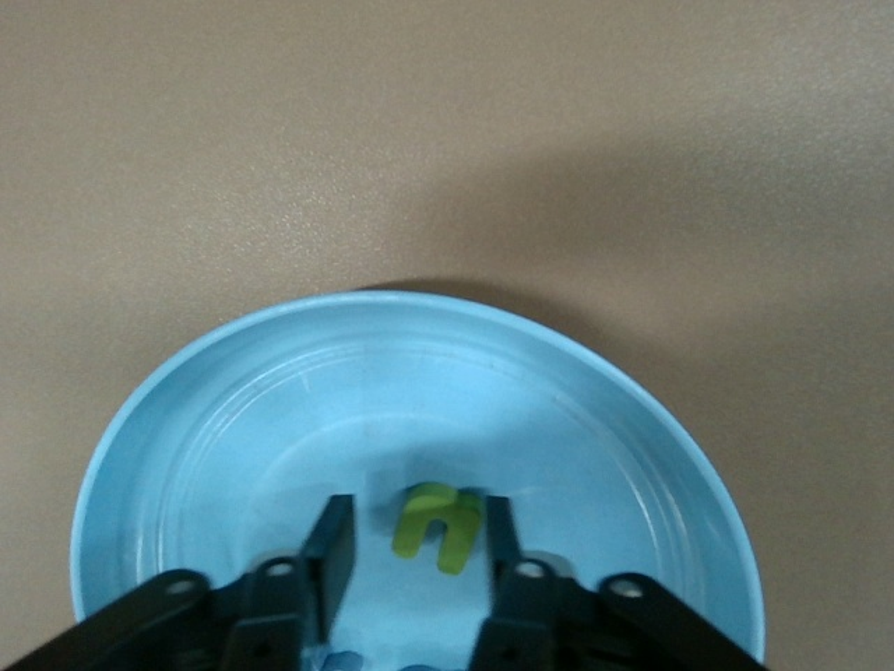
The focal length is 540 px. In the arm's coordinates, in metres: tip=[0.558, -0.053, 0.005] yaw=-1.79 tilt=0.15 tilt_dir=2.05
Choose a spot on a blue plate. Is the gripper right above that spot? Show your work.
Blue plate: at (370, 394)
Going straight down, the gripper lands at: (417, 546)
Error right in the picture ≈ -0.014 m
Error up in the picture ≈ 0.046 m
Picture right, in the arm's axes = (cos(yaw), sin(yaw)) = (cos(-1.79), sin(-1.79)) = (-0.217, -0.976)
Picture up, in the arm's axes = (-sin(yaw), cos(yaw)) = (0.976, -0.217)
Move = error right * picture right + error up * picture up = -0.014 * (-0.217, -0.976) + 0.046 * (0.976, -0.217) = (0.048, 0.004) m
Target = tip + move = (0.558, -0.053) + (0.048, 0.004) = (0.606, -0.049) m
Distance to move = sqrt(0.048^2 + 0.004^2) = 0.048 m
Lined up (within 0.02 m)? 0.048 >= 0.02, so no
